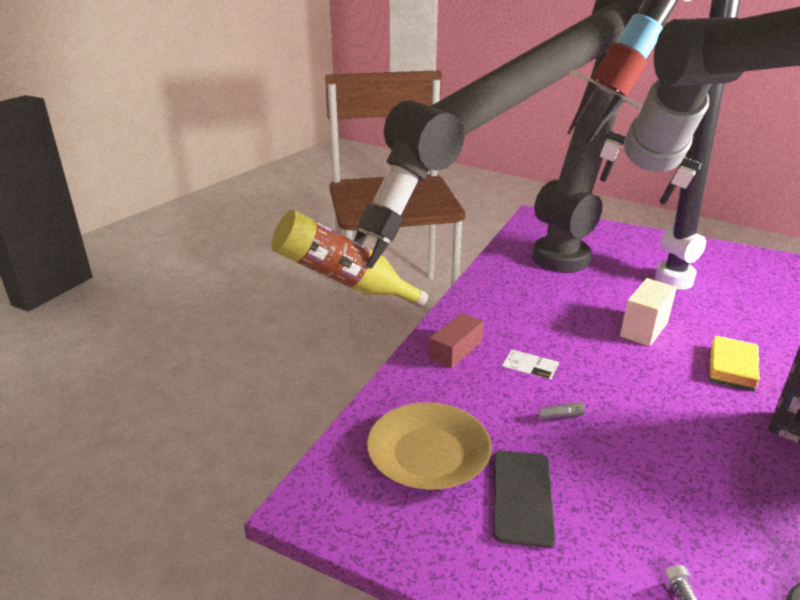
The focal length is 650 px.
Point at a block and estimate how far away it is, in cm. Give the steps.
Pixel: (455, 340)
Edges: (432, 360), (478, 319)
Size in the image = sqrt((478 - 432)^2 + (360 - 319)^2) = 62 px
True size ≈ 11.5 cm
Distance = focal length * true size / size in the image = 650 * 11.5 / 62 = 120.6 cm
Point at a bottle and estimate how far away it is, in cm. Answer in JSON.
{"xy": [339, 258], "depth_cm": 108.3}
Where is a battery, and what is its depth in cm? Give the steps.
Pixel: (561, 411)
Edges: (538, 414), (584, 408)
Size in the image = sqrt((584 - 538)^2 + (414 - 408)^2) = 46 px
True size ≈ 7.4 cm
Distance = focal length * true size / size in the image = 650 * 7.4 / 46 = 104.6 cm
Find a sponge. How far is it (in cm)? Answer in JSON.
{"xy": [734, 363], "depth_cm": 109.3}
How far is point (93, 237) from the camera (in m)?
3.128
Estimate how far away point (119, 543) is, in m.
1.614
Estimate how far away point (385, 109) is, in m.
2.384
